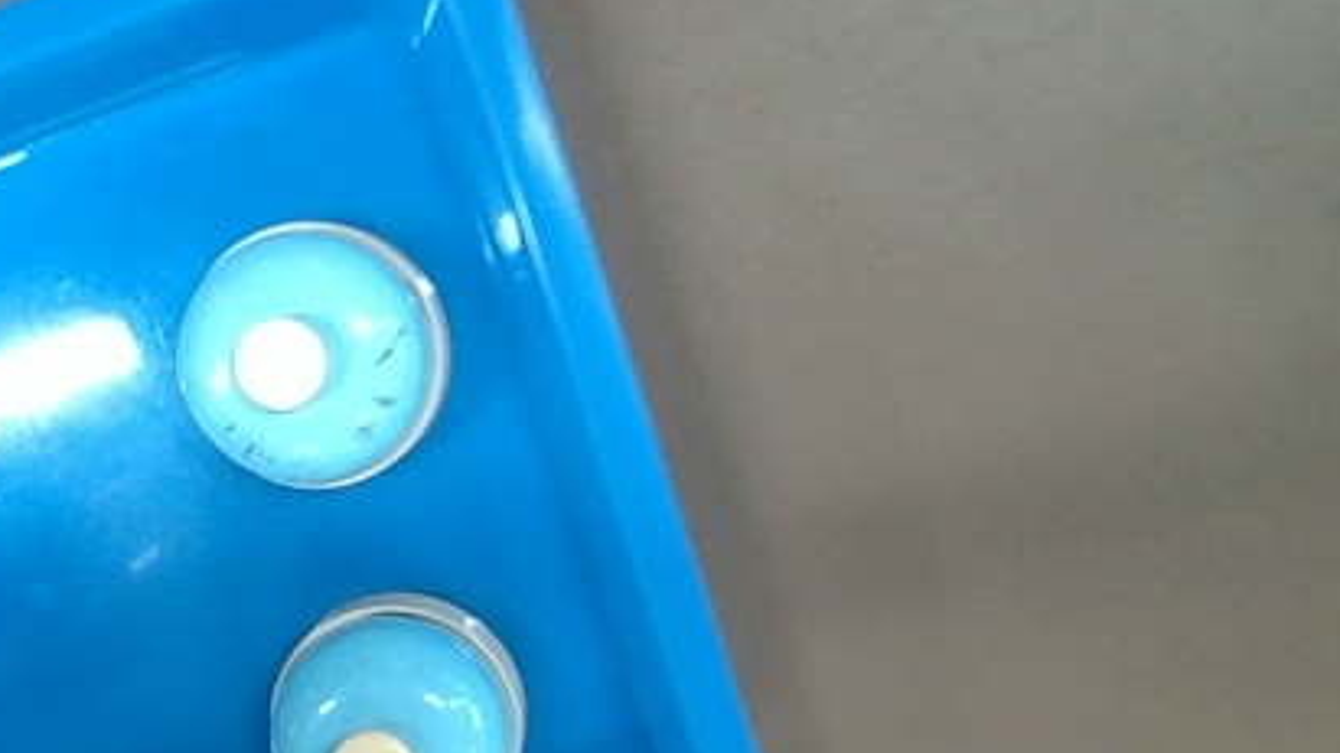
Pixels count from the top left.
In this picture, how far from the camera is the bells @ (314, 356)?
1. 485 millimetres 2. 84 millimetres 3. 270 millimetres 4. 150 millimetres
3
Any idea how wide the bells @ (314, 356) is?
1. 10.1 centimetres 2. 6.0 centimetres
2
